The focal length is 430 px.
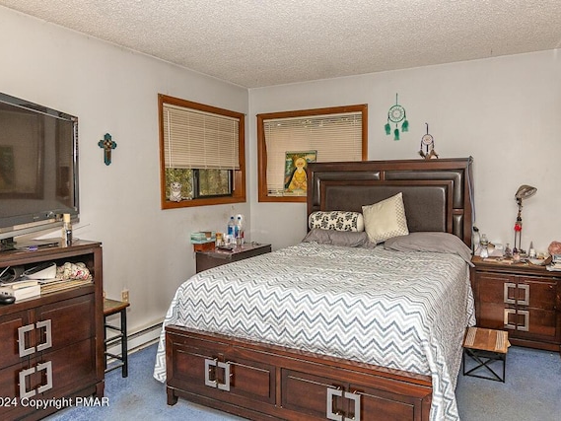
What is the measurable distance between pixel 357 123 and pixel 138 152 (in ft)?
7.83

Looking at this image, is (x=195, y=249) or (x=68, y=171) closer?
(x=68, y=171)

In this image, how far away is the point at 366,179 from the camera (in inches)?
180

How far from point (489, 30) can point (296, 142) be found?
2482mm

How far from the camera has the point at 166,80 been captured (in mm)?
4263

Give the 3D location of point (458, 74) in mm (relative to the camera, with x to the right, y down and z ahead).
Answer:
(1787, -1362, 4294)

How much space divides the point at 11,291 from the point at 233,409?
4.78 ft

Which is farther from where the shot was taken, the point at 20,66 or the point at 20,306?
the point at 20,66

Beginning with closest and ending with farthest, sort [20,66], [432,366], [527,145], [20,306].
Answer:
[432,366] < [20,306] < [20,66] < [527,145]

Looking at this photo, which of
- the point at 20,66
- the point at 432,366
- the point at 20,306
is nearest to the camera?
the point at 432,366

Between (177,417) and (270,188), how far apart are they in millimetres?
3192

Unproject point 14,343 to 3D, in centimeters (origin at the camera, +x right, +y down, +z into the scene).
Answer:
(-148, 74, 247)

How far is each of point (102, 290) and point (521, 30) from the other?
3686 mm

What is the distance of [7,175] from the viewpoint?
2.57 meters

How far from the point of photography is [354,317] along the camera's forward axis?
7.63 ft

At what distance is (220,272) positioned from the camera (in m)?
2.97

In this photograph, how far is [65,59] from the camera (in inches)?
132

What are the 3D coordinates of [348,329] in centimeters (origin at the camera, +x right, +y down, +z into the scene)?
(37, 64, 234)

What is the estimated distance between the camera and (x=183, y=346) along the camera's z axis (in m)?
2.81

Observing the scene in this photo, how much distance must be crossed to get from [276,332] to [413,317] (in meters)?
0.80

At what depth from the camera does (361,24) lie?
3.24 metres

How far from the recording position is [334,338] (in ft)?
7.75
